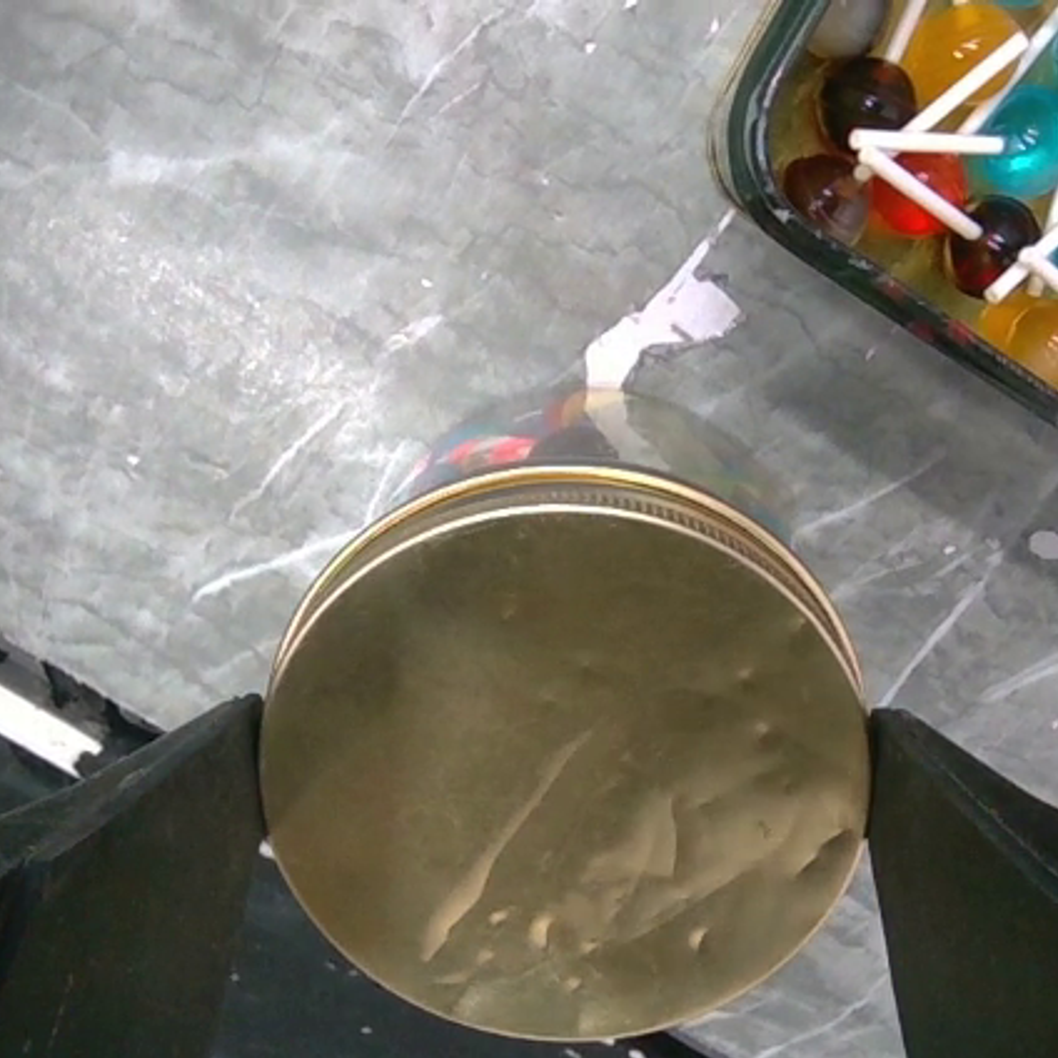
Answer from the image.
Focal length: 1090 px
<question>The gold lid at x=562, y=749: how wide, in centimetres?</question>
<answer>about 7.8 cm</answer>
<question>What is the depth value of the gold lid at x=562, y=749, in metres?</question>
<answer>about 0.140 m</answer>
